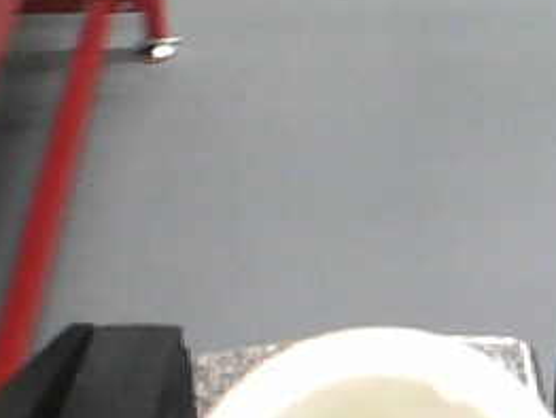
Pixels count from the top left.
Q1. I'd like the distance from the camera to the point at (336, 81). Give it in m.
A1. 2.04 meters

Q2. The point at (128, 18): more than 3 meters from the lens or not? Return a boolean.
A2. false

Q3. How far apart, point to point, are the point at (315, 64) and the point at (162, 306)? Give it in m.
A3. 0.65 meters

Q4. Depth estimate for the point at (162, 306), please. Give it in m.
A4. 1.66 meters

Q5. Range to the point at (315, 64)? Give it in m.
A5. 2.08 meters

